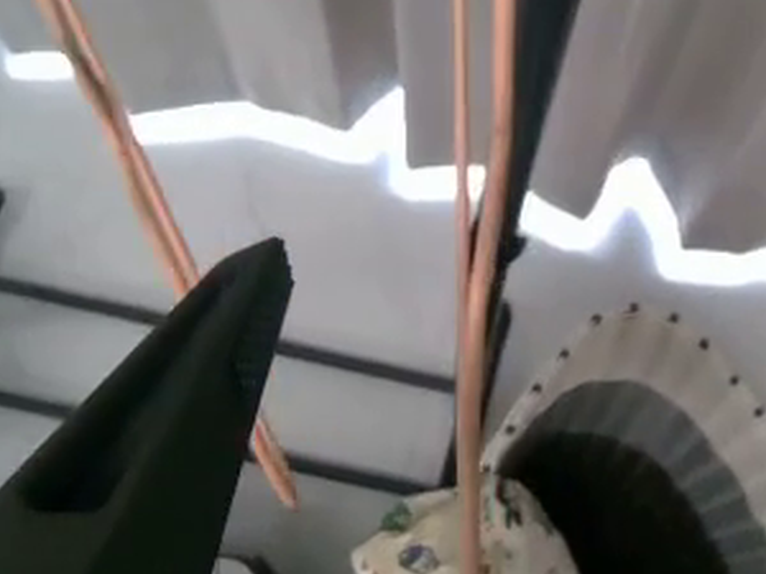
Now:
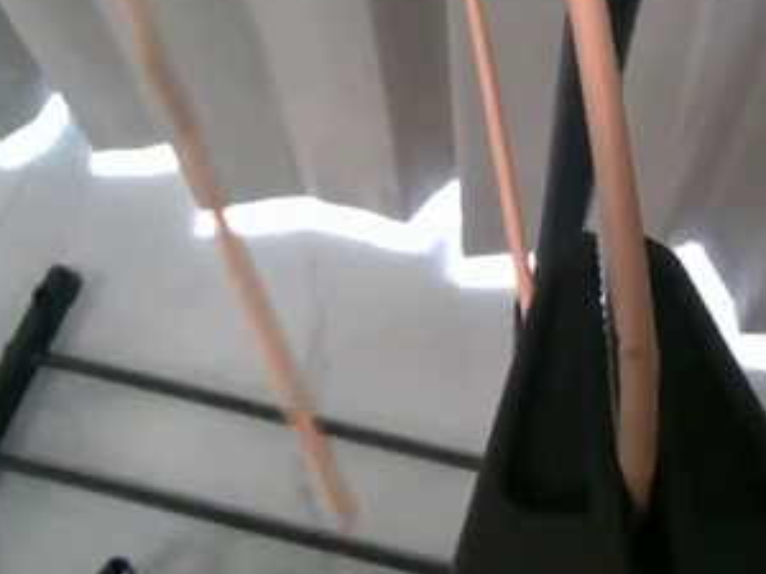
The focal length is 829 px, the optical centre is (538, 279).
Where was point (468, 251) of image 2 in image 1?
[412, 162]
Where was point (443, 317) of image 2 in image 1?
[386, 231]
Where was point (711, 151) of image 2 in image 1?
[659, 67]
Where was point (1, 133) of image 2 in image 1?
out of view
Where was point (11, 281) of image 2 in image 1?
out of view
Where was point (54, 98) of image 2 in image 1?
out of view
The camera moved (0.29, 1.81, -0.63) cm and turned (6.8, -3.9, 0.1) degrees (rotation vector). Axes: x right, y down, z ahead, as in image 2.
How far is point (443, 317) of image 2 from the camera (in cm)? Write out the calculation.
Match in image 1: (386, 231)
Lens distortion: small
Without the rotation = (386, 231) rotated by (-6.8, 3.9, -0.1) degrees = (444, 330)
Disparity in y = 330 - 317 = 13 px
Pixels from centre = 330 - 279 = 51 px
Depth = (focal length * move down - pixels from centre * move ahead) / disparity = (829 * 1.81 - 51 * (-0.63)) / 13 = (1500.49 - (-32.13)) / 13 = 1532.62 / 13 = 117.9 cm
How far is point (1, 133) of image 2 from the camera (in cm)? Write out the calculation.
Match in image 1: out of view, so can't triangulate
Estimated depth: about 121.2 cm
